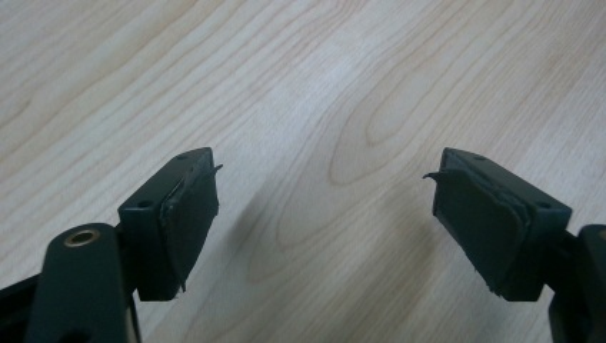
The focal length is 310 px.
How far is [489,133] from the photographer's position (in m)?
0.124

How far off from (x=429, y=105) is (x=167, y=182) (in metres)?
0.105

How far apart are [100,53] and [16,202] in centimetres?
7.6

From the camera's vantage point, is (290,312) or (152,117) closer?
(290,312)

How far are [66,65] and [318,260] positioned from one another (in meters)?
0.150

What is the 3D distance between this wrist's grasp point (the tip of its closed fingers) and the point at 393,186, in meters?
0.026

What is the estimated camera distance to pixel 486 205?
0.249ft

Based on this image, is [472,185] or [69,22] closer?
[472,185]

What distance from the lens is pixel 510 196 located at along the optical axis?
70mm

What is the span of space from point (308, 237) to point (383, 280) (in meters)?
0.030

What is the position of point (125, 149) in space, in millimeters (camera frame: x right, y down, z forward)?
(-76, -10, 131)

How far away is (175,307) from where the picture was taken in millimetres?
109

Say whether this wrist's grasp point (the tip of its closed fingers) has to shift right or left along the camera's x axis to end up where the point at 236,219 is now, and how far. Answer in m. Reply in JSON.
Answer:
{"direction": "left", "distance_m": 0.035}

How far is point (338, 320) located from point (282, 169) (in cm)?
5.8

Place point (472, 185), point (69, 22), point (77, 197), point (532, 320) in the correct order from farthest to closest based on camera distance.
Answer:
point (69, 22) > point (77, 197) > point (532, 320) > point (472, 185)

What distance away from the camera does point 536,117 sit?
124 mm

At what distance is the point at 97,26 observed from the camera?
154 millimetres

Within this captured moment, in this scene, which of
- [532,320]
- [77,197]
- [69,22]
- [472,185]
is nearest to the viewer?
[472,185]

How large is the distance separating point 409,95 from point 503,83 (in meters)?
0.040

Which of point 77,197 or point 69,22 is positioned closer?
point 77,197

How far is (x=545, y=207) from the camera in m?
0.064

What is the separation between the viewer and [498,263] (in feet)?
0.239

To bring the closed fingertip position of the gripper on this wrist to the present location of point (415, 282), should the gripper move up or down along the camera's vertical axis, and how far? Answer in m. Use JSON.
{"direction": "down", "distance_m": 0.037}

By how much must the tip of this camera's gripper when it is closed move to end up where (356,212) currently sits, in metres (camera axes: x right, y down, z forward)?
(0.010, 0.013, 0.005)

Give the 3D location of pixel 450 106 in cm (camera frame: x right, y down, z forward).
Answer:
(6.1, -2.7, 12.8)

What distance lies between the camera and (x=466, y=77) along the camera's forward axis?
0.132 meters

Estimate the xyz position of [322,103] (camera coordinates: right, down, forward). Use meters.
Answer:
(0.008, -0.029, 0.132)
